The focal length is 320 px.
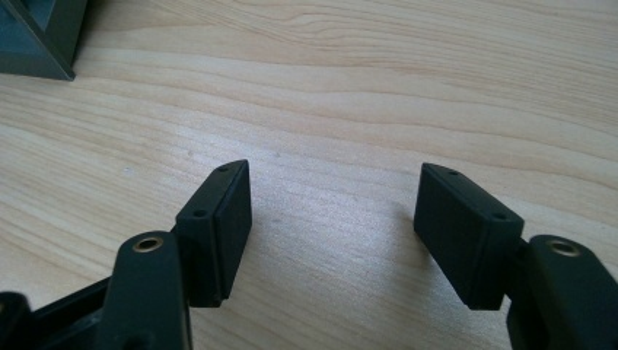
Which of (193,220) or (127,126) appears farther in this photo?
(127,126)

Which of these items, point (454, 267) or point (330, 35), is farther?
point (330, 35)

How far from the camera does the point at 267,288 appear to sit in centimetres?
9.9

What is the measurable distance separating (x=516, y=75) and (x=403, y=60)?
0.05 meters

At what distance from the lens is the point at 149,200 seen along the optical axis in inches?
4.43

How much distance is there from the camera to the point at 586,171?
119mm

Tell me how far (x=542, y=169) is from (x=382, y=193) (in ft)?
0.21

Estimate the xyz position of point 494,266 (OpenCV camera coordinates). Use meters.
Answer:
(0.040, 0.019, 0.067)

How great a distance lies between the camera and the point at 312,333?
9.2 cm

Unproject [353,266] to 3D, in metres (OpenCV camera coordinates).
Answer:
(0.015, 0.030, 0.102)

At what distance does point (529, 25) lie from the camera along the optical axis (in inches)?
6.51

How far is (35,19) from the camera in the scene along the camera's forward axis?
0.13 meters

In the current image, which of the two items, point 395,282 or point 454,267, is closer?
point 454,267

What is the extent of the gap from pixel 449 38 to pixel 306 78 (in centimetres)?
7.7

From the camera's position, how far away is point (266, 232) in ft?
0.35

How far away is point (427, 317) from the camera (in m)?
0.09

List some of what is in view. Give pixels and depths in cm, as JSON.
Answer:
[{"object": "basket", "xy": [35, 37], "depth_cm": 12.1}]
